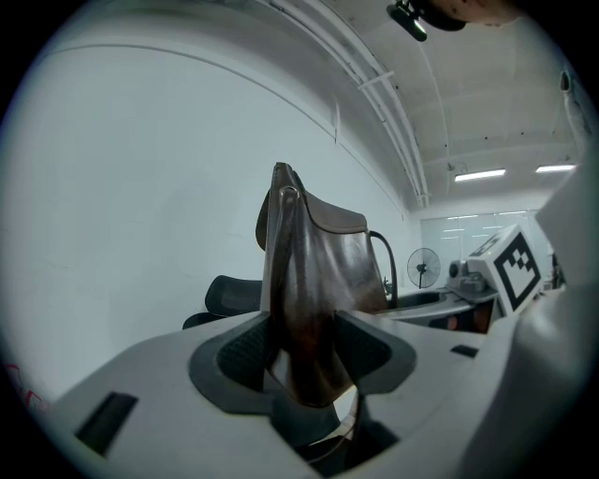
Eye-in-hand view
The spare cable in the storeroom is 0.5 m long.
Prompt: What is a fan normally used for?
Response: It moves air around to keep people or a room cool.

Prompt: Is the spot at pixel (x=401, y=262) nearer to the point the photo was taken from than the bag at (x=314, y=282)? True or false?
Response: False.

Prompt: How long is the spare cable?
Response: 0.5 m

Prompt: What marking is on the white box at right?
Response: A black and white square marker pattern

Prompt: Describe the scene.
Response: A gripper with dark pads is holding a shiny dark brown leather-like item in a white-walled room. Behind it are a dark chair, a fan and a white box with a black and white marker. Bright strip lights and pipes run along the ceiling.

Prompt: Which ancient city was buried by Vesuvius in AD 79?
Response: Pompeii

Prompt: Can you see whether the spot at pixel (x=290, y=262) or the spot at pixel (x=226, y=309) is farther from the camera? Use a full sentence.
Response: Comparing how far the spot at pixel (x=290, y=262) and the spot at pixel (x=226, y=309) are from the camera, the farther is the spot at pixel (x=226, y=309).

